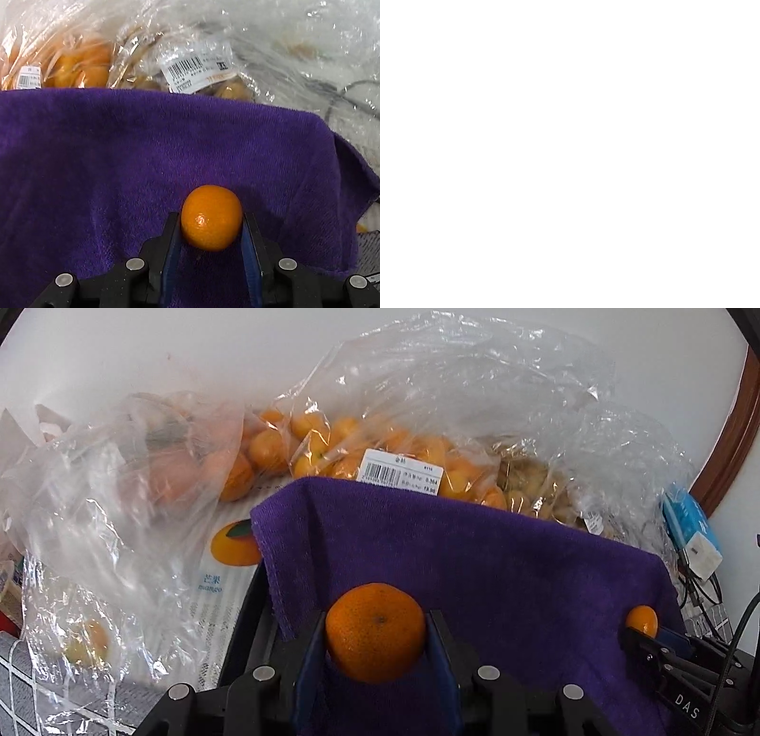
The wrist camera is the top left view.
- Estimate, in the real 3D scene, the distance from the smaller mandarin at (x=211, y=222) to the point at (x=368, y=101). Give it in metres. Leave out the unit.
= 0.179
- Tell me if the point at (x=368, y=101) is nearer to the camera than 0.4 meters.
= yes
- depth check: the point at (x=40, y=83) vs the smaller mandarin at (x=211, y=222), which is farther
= point at (x=40, y=83)
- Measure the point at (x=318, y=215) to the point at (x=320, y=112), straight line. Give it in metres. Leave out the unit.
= 0.098
